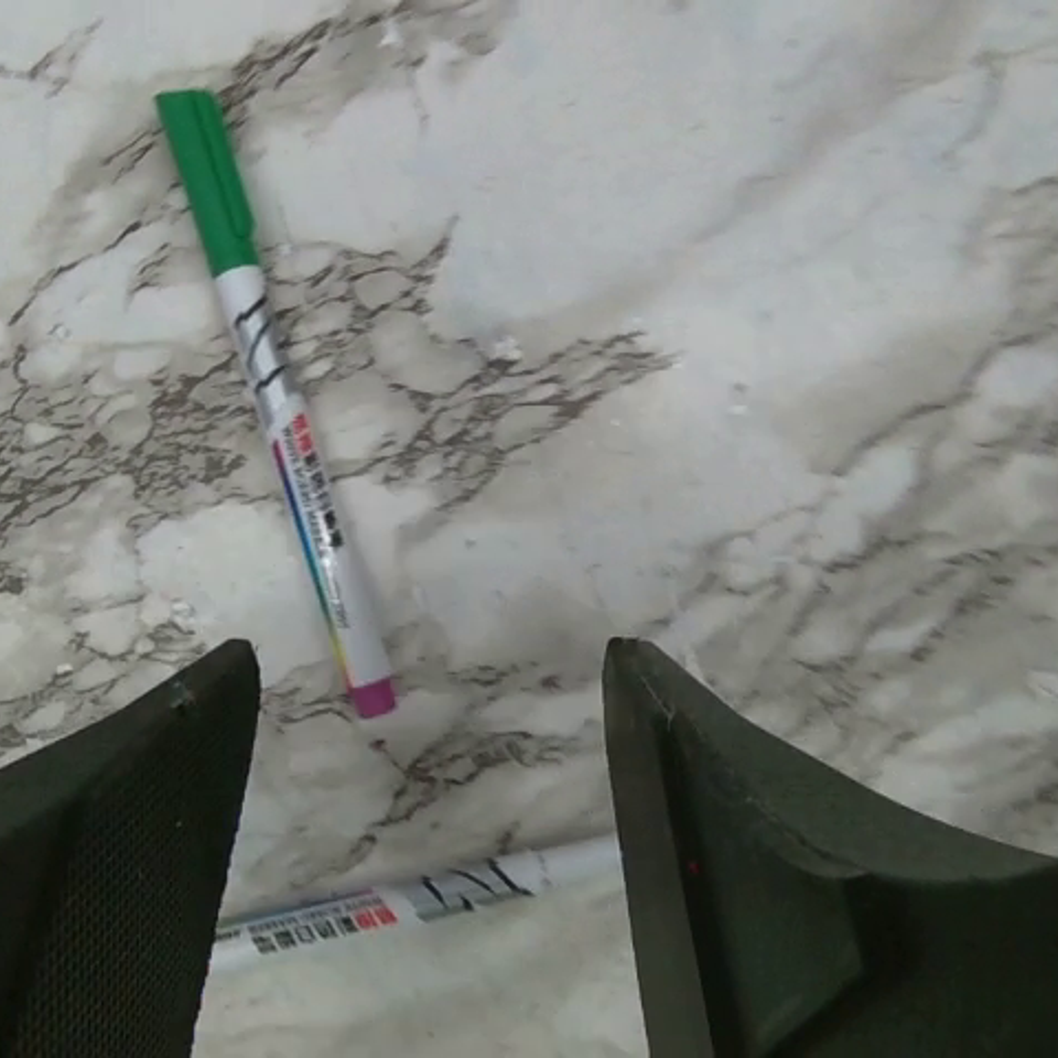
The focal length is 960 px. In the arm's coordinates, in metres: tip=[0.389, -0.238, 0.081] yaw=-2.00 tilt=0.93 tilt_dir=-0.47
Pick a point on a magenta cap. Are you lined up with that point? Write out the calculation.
Magenta cap: pixel (375, 699)
Going straight down, the gripper lands at: (428, 638)
Gap right in the image ≈ -0.011 m
Gap up in the image ≈ -0.012 m
Image right, in the arm's axes = (cos(yaw), sin(yaw)) = (cos(-2.00), sin(-2.00)) = (-0.416, -0.909)
Image up, in the arm's axes = (-sin(yaw), cos(yaw)) = (0.909, -0.416)
Move = gap right × image right + gap up × image up = -0.011 × (-0.416, -0.909) + (-0.012) × (0.909, -0.416) = (-0.006, 0.015) m
Target = tip + move = (0.389, -0.238) + (-0.006, 0.015) = (0.383, -0.223) m
Distance to move = √((-0.006)² + 0.015²) = 0.016 m
Lined up (within 0.02 m)? 0.016 < 0.02, so yes
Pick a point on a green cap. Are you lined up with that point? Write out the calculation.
Green cap: pixel (186, 109)
Going straight down, the gripper lands at: (428, 638)
Gap right in the image ≈ -0.051 m
Gap up in the image ≈ 0.113 m
Image right, in the arm's axes = (cos(yaw), sin(yaw)) = (cos(-2.00), sin(-2.00)) = (-0.416, -0.909)
Image up, in the arm's axes = (-sin(yaw), cos(yaw)) = (0.909, -0.416)
Move = gap right × image right + gap up × image up = -0.051 × (-0.416, -0.909) + 0.113 × (0.909, -0.416) = (0.124, -0.001) m
Target = tip + move = (0.389, -0.238) + (0.124, -0.001) = (0.513, -0.239) m
Distance to move = √(0.124² + (-0.001)²) = 0.124 m
Lined up (within 0.02 m)? 0.124 ≥ 0.02, so no
